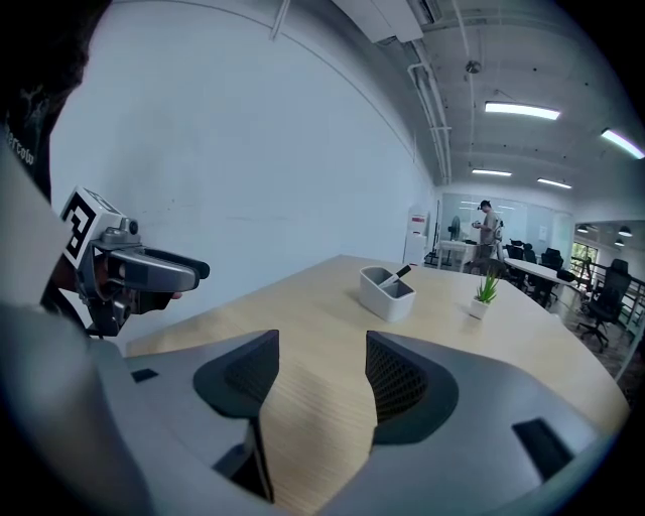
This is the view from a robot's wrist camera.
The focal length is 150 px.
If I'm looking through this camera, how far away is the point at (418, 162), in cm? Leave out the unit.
241.6
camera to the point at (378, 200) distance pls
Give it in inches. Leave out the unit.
54.0
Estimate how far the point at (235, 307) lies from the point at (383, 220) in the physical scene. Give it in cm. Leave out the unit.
155.0
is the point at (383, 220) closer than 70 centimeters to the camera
no
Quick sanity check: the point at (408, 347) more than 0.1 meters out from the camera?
no
